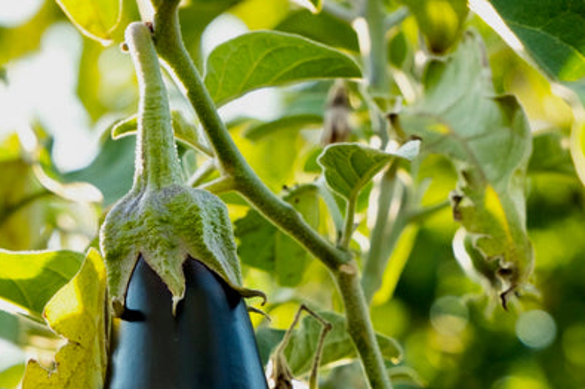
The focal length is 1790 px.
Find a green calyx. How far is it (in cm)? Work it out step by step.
Pixel: (163, 200)
Edge pixels: (139, 22), (175, 303)
Size in pixels = √((175 - 139)² + (303 - 22)²) = 283 px
Real size ≈ 11.3 cm
Depth = focal length × real size / size in pixels = 1790 × 11.3 / 283 = 71.5 cm
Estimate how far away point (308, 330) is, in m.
0.949
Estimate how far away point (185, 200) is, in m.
0.717
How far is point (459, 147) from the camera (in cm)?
97.6
